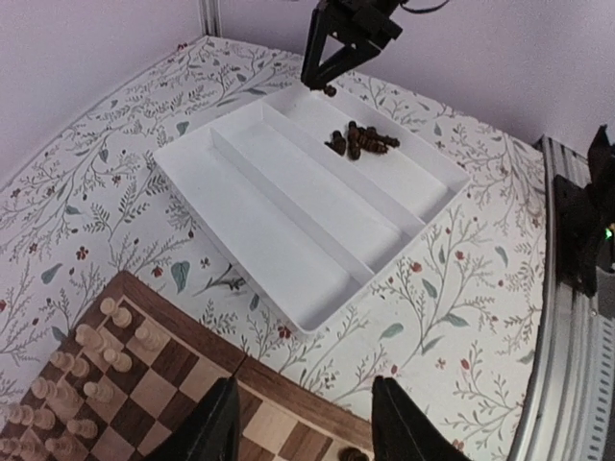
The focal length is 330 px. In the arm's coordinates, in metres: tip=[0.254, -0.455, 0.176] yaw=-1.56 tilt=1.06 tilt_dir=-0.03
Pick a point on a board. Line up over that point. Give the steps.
Board: pixel (289, 424)
Where the gripper would land: (293, 413)
Offset right in the image ≈ -0.002 m
Offset up in the image ≈ -0.009 m
Image right, in the arm's axes = (cos(yaw), sin(yaw)) = (cos(-1.56), sin(-1.56)) = (0.011, -1.000)
Image up, in the arm's axes = (-sin(yaw), cos(yaw)) = (1.000, 0.011)
Move = offset right * image right + offset up * image up = -0.002 * (0.011, -1.000) + (-0.009) * (1.000, 0.011) = (-0.009, 0.002) m
New position = tip + move = (0.254, -0.455) + (-0.009, 0.002) = (0.245, -0.453) m
Length of the move = sqrt((-0.009)^2 + 0.002^2) = 0.009 m
Lined up already (within 0.02 m)? 0.009 < 0.02, so yes
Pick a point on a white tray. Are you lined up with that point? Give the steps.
White tray: pixel (308, 221)
Where the gripper would land: (293, 413)
Offset right in the image ≈ 0.013 m
Offset up in the image ≈ 0.174 m
Image right, in the arm's axes = (cos(yaw), sin(yaw)) = (cos(-1.56), sin(-1.56)) = (0.011, -1.000)
Image up, in the arm's axes = (-sin(yaw), cos(yaw)) = (1.000, 0.011)
Move = offset right * image right + offset up * image up = 0.013 * (0.011, -1.000) + 0.174 * (1.000, 0.011) = (0.174, -0.011) m
New position = tip + move = (0.254, -0.455) + (0.174, -0.011) = (0.428, -0.466) m
Length of the move = sqrt(0.174^2 + (-0.011)^2) = 0.174 m
Lined up (within 0.02 m)? 0.174 >= 0.02, so no
